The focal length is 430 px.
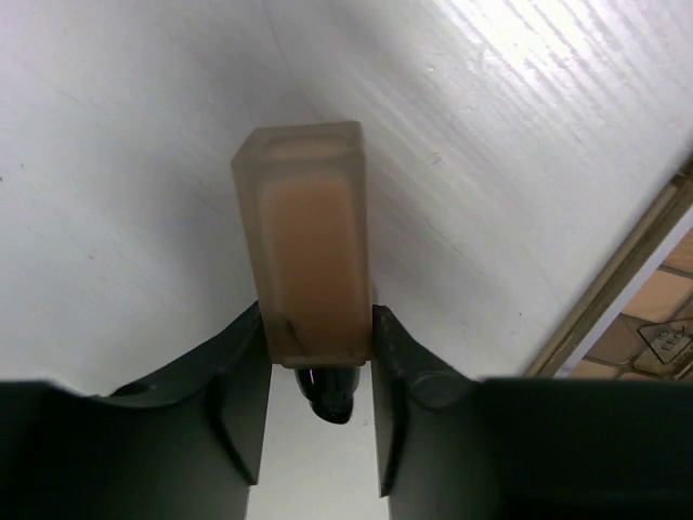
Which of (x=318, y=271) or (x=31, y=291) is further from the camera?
(x=31, y=291)

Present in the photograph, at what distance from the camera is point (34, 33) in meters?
0.12

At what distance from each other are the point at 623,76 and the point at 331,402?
0.410 feet

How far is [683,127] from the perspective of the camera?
0.12m

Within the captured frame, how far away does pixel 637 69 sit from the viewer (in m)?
0.11

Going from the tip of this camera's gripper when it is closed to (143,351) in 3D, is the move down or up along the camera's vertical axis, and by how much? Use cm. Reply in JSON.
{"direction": "down", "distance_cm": 2.0}

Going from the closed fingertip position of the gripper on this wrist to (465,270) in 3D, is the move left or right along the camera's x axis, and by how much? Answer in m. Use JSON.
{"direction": "right", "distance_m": 0.049}

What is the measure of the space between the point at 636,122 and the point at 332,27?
3.44 inches

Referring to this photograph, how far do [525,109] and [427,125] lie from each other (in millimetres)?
27

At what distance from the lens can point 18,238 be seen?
153mm

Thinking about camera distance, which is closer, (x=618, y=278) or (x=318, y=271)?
(x=318, y=271)

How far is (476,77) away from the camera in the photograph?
0.373 feet

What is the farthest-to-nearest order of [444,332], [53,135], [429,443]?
[444,332] → [53,135] → [429,443]

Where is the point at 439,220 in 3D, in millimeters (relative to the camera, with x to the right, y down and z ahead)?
(32, -14, 137)

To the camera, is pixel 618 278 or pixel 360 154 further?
pixel 618 278

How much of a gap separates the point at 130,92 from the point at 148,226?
0.04 m

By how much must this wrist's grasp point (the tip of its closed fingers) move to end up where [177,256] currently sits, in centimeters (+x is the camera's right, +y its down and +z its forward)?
(-5.2, -2.0, 0.2)

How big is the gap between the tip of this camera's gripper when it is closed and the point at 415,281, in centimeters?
3.4

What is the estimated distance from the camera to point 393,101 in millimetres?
119

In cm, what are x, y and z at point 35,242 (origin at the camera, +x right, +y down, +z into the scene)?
(-11.0, -0.8, 15.3)

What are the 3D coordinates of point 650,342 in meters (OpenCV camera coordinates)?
(0.112, 0.028, 0.151)

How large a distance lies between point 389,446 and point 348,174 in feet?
0.20

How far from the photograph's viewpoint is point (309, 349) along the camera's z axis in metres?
0.12

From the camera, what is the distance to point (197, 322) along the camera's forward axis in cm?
16.8

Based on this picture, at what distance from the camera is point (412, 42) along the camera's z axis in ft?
0.36

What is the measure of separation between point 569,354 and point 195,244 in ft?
0.47

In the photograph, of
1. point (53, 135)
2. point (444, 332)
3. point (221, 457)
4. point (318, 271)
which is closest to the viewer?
point (221, 457)
